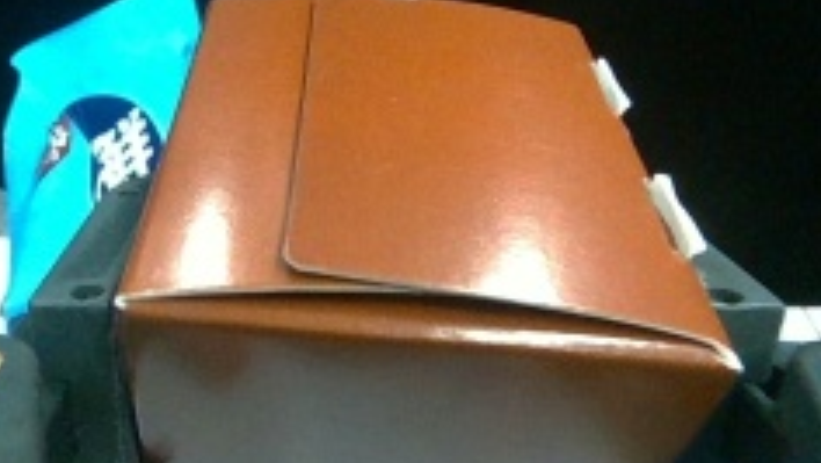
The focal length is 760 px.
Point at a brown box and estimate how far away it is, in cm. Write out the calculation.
Pixel: (436, 367)
Opposite edges: (119, 306), (707, 300)
Size in the image = √((707 - 119)² + (306 - 300)²) = 588 px
Physical size ≈ 5.5 cm
Distance = focal length · physical size / size in the image = 760 · 5.5 / 588 = 7.1 cm
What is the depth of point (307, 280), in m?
0.068
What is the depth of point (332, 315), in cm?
6.7
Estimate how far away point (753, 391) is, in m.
0.076
